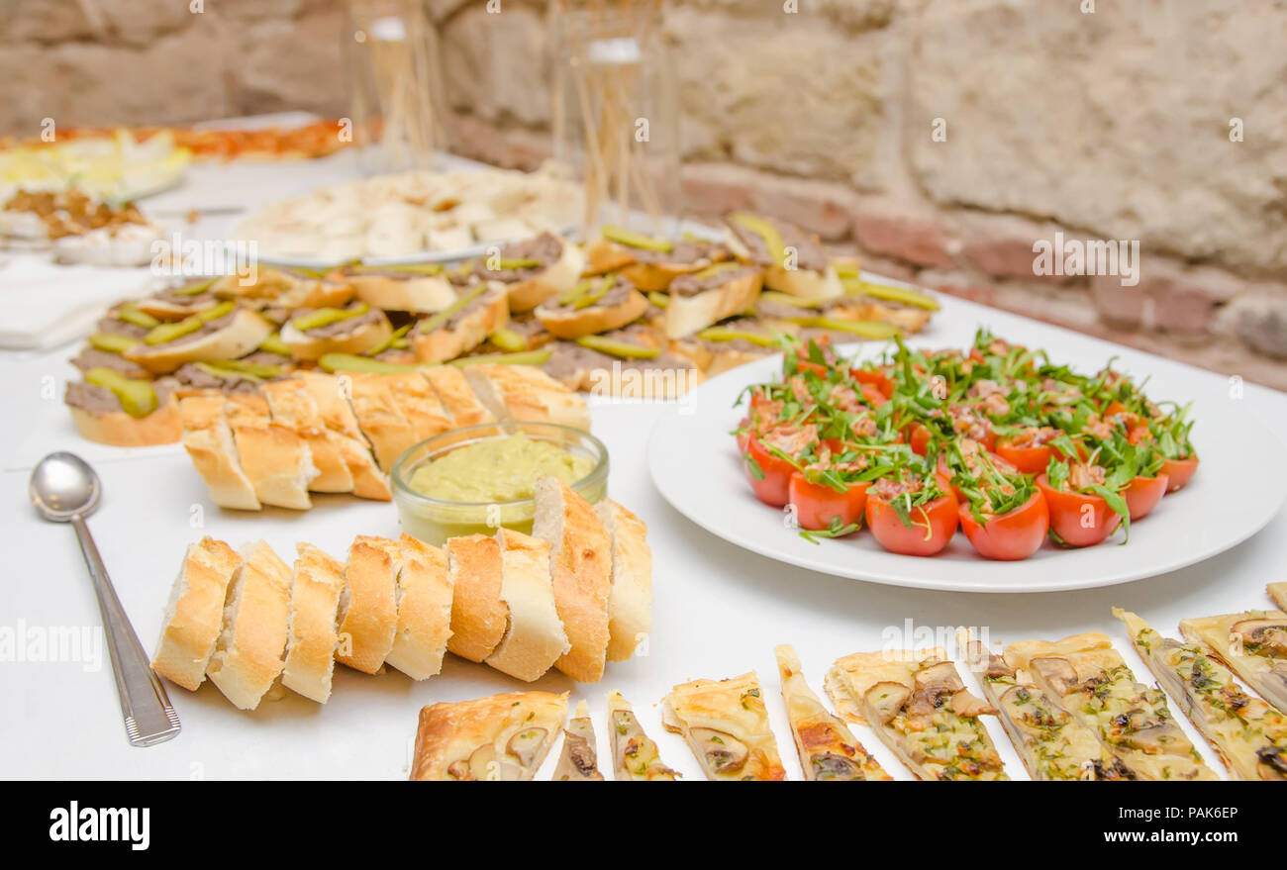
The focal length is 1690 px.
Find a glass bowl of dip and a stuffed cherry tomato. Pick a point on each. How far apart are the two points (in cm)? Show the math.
Glass bowl of dip: at (492, 476), depth ~ 78.6 cm
Stuffed cherry tomato: at (919, 518), depth ~ 72.8 cm
Offset across the image ~ 19.0 cm
Depth offset = 78.6 - 72.8 = 5.8 cm
Distance = sqrt(offset across the image**2 + depth offset**2) = sqrt(19.0**2 + 5.8**2) = 19.9 cm
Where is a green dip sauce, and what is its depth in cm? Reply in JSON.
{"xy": [498, 470], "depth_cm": 79.1}
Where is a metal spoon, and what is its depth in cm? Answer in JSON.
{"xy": [130, 662], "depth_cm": 71.0}
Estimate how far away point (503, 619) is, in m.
0.685
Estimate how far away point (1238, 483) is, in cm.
77.5
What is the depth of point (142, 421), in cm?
94.1
